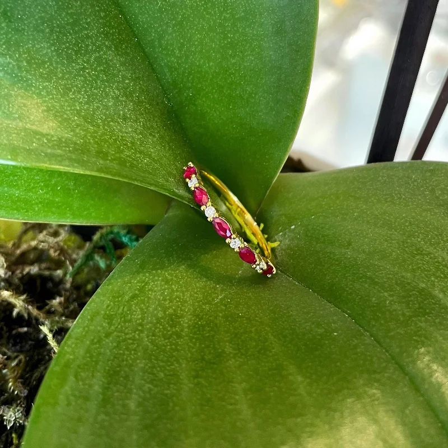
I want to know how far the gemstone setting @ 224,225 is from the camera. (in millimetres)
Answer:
91 millimetres.
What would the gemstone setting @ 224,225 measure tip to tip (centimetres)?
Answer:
1.9 centimetres.
